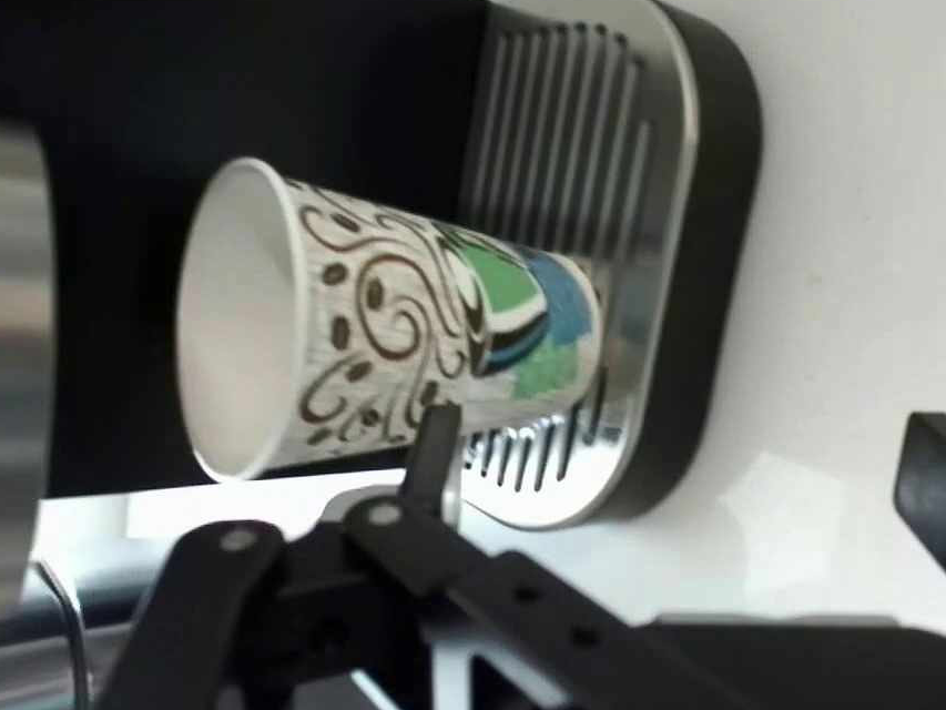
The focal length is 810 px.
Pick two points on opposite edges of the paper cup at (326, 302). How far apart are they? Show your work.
Actual span: about 12.5 cm
Edge pixels: (176, 332), (564, 256)
Span in the image = sqrt((564 - 176)^2 + (332 - 256)^2) = 395 px
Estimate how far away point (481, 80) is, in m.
0.325
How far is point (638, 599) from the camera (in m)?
0.307
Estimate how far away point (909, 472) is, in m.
0.156
